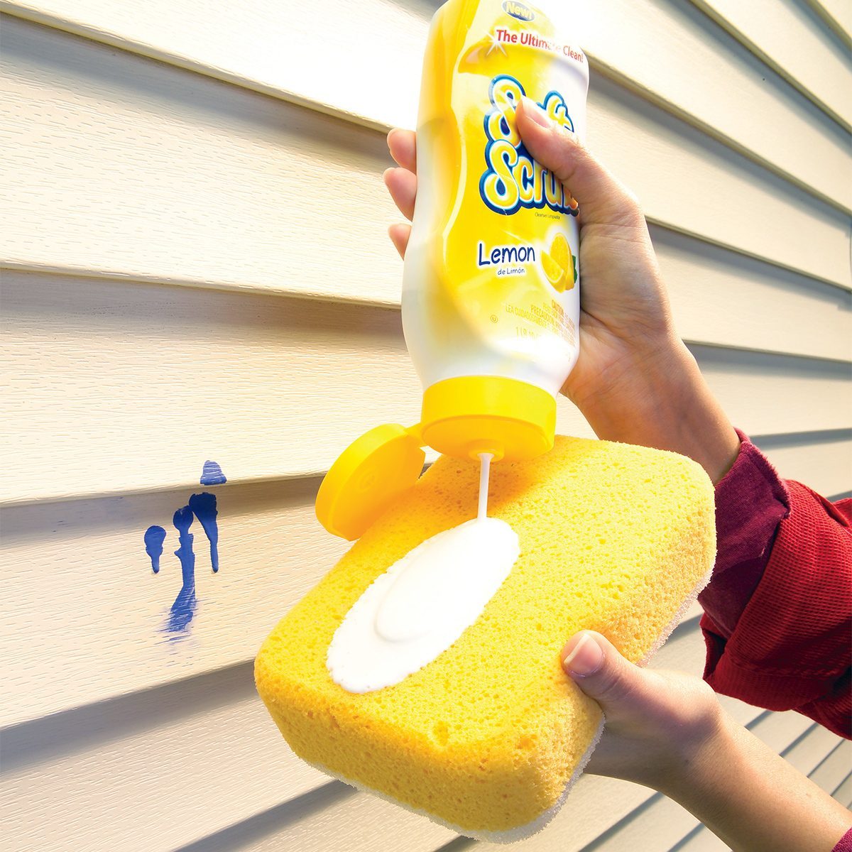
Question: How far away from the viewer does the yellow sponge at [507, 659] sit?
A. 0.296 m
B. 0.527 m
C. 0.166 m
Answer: A. 0.296 m

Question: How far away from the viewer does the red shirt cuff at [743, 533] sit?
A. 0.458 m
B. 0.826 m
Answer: A. 0.458 m

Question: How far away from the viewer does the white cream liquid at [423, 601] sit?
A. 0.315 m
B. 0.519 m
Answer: A. 0.315 m

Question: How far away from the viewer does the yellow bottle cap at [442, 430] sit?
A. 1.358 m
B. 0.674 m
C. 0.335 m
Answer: C. 0.335 m

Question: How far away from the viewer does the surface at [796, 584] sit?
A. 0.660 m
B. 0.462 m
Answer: B. 0.462 m

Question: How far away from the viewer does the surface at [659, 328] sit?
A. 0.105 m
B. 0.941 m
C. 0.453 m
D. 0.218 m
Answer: C. 0.453 m

